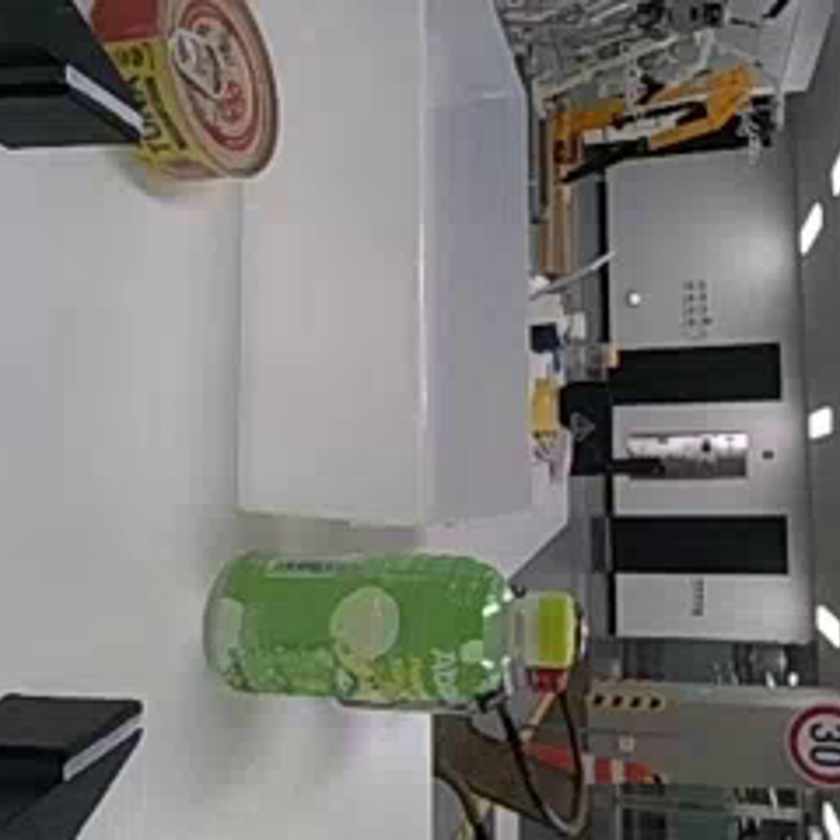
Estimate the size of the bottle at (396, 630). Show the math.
Real size ~ 15.7 cm
Edge pixels: (208, 621), (579, 640)
Size in the image = sqrt((579 - 208)**2 + (640 - 621)**2) = 371 px
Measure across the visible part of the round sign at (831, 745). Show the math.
Real size ~ 45.4 cm
Edge pixels: (831, 708), (831, 789)
Size in the image = 789 - 708 = 81 px
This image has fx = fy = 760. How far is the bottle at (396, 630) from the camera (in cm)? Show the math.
Depth = focal length * real size / size in the image = 760 * 15.7 / 371 = 32.2 cm
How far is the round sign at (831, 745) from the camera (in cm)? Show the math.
Depth = focal length * real size / size in the image = 760 * 45.4 / 81 = 426.0 cm
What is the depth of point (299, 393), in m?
0.343
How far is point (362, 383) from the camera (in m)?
0.333
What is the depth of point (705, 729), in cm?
718.2
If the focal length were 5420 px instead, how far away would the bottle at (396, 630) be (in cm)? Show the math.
Depth = focal length * real size / size in the image = 5420 * 15.7 / 371 = 229.4 cm
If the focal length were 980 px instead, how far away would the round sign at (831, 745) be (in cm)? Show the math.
Depth = focal length * real size / size in the image = 980 * 45.4 / 81 = 549.3 cm
